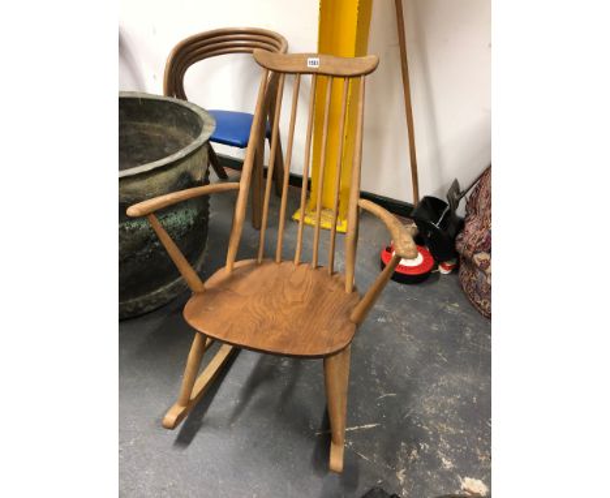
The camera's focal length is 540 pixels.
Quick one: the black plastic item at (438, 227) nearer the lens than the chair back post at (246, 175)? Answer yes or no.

no

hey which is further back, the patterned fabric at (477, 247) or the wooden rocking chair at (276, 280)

patterned fabric

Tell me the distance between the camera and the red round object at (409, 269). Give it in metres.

2.03

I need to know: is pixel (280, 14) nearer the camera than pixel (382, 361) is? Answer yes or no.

no

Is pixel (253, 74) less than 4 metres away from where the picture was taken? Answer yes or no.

yes

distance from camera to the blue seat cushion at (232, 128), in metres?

2.18

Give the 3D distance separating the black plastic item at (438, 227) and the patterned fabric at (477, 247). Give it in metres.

0.20

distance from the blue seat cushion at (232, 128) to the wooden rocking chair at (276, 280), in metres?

0.89

